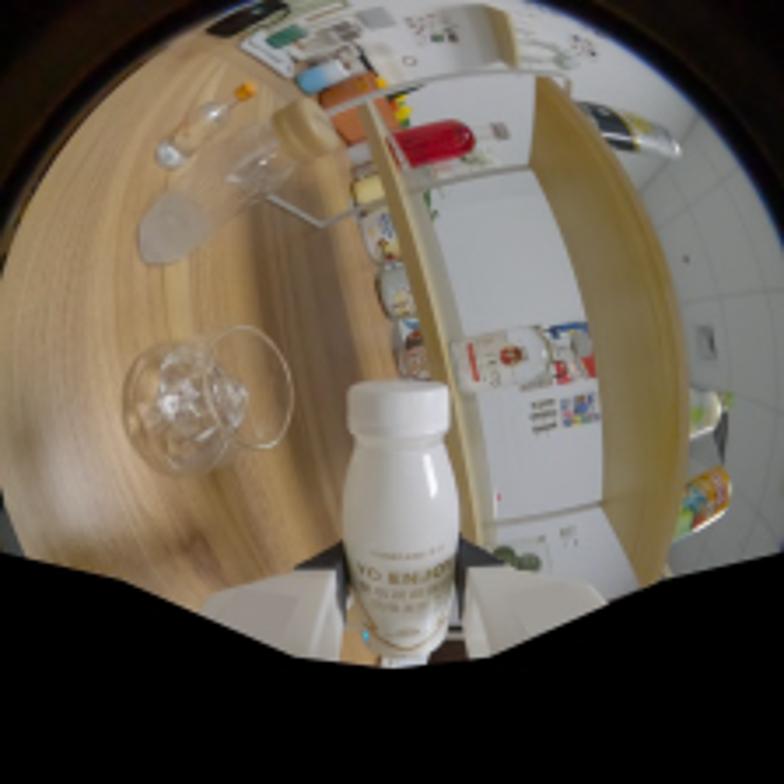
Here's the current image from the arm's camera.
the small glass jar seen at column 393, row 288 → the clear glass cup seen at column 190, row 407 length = 20 inches
